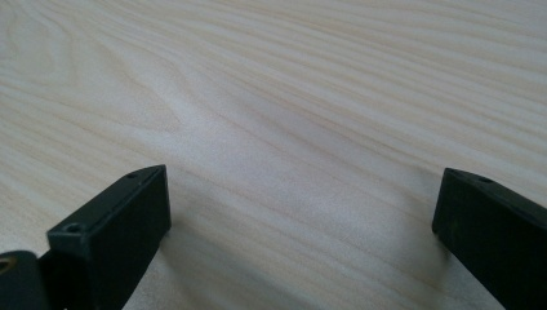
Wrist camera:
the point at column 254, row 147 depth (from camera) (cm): 11
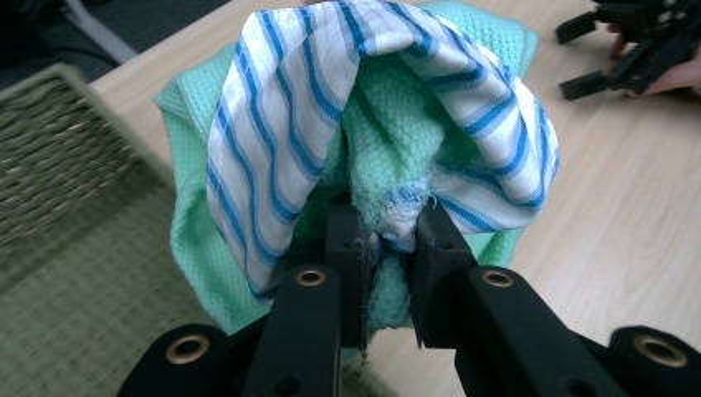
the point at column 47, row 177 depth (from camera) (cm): 28
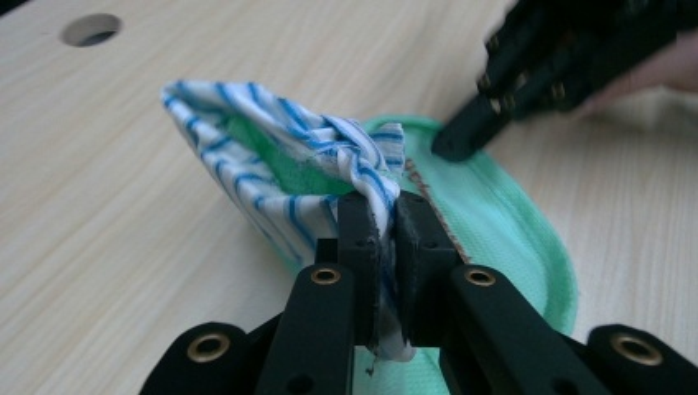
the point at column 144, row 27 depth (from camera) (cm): 31
